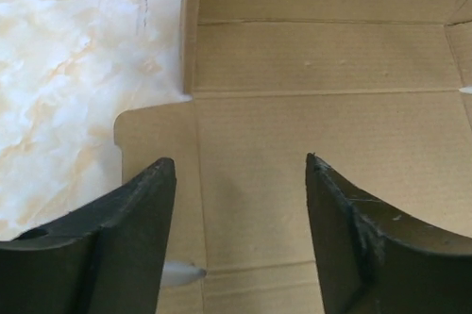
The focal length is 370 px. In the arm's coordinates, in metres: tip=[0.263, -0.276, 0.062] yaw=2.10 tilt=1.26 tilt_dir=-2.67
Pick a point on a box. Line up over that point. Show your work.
Box: pixel (343, 11)
Going straight down, the gripper lands at: (224, 188)
Gap right in the image ≈ 0.070 m
Gap up in the image ≈ 0.111 m
Image right, in the arm's axes = (cos(yaw), sin(yaw)) = (cos(2.10), sin(2.10)) = (-0.505, 0.863)
Image up, in the arm's axes = (-sin(yaw), cos(yaw)) = (-0.863, -0.505)
Move = gap right · image right + gap up · image up = 0.070 · (-0.505, 0.863) + 0.111 · (-0.863, -0.505) = (-0.131, 0.004) m
Goal = tip + move = (0.263, -0.276) + (-0.131, 0.004) = (0.132, -0.272) m
Length of the move = √((-0.131)² + 0.004²) = 0.131 m
Lined up already (within 0.02 m)? 0.131 ≥ 0.02, so no
